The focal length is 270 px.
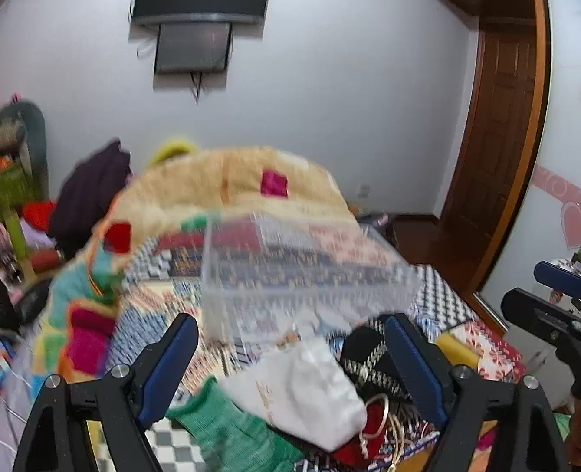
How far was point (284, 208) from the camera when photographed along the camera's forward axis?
71.1cm

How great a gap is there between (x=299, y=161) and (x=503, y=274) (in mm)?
1156

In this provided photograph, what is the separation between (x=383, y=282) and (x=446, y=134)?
2107mm

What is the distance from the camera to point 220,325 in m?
0.250

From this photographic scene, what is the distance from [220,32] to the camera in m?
1.059

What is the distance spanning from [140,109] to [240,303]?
147.2 cm

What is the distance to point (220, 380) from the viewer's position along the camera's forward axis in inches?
8.33

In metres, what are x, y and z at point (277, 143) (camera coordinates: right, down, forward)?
(-0.082, -0.564, 1.559)

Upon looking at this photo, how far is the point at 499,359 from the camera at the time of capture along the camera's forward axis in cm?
27.8

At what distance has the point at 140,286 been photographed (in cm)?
30.9

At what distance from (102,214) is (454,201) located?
7.930ft

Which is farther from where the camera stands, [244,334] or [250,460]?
[244,334]

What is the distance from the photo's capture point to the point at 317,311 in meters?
0.270

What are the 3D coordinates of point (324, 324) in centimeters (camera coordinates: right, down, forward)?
(3.8, 9.9, 28.7)

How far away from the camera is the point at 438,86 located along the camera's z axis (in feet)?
5.297

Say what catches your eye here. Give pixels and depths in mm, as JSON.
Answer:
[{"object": "white cloth", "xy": [308, 394], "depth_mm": 173}]

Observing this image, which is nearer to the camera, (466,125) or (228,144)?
(228,144)

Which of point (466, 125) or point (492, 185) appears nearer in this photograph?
point (492, 185)
